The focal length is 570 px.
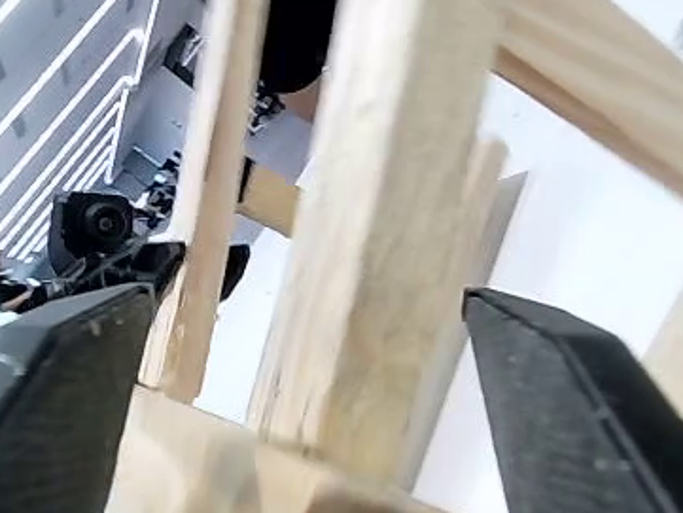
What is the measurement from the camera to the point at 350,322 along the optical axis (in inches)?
3.69

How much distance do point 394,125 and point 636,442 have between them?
0.062 meters

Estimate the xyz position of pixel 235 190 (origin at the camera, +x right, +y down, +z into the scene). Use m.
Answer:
(-0.048, -0.030, 0.256)

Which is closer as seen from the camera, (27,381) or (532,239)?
(27,381)

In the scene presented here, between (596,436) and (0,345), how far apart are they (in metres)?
0.069

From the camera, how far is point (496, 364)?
86mm

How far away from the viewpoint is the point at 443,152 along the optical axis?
0.103 meters

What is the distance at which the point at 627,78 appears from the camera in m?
0.153

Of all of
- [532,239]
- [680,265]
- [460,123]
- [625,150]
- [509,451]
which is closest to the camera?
[509,451]

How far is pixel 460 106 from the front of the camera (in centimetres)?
10.6

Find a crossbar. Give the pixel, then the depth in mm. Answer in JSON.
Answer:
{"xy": [638, 80], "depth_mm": 155}

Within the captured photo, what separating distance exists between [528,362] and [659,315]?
0.158 metres

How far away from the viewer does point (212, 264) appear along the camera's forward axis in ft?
0.843

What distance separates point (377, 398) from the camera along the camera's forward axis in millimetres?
94

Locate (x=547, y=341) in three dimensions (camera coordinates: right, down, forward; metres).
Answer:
(0.026, 0.011, 0.073)

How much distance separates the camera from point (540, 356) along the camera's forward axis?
7.4cm

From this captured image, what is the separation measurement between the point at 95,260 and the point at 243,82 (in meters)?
0.124

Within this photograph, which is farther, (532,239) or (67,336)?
(532,239)
